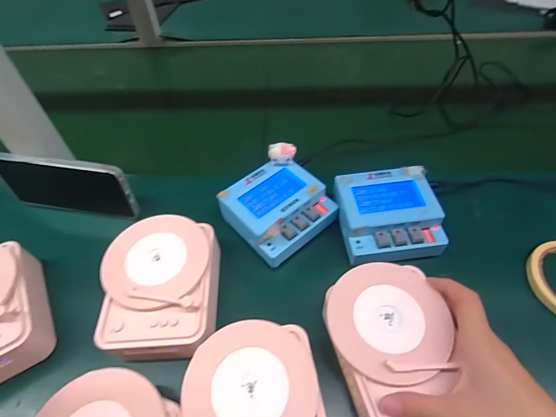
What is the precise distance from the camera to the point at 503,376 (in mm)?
231

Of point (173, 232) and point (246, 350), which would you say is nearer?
point (246, 350)

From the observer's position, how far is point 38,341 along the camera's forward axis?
31.2cm

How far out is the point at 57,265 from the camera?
0.401m

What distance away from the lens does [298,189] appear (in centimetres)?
38.4

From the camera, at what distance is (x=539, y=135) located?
526 mm

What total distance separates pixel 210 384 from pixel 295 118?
21.35 inches

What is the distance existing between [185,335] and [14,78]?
311mm

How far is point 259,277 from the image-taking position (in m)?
0.369

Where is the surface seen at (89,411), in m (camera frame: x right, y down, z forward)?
(-0.141, 0.151, 0.252)

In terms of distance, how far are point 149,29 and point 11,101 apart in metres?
0.448

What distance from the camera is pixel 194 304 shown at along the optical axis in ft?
0.968

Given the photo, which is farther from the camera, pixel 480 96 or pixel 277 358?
pixel 480 96

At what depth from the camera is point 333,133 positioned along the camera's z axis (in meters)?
0.655

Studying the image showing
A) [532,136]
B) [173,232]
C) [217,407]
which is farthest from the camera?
[532,136]

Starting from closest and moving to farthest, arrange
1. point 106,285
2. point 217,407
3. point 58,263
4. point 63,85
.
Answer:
1. point 217,407
2. point 106,285
3. point 58,263
4. point 63,85

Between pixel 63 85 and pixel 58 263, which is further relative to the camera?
pixel 63 85

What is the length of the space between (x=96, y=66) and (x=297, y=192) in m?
0.538

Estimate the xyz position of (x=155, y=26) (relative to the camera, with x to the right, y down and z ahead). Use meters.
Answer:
(-0.260, -0.386, 0.717)

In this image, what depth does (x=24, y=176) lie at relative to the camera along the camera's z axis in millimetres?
416

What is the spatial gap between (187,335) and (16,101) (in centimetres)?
30.0

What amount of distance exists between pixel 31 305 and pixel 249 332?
0.211 metres

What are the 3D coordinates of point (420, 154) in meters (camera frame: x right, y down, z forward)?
(0.240, -0.091, 0.567)
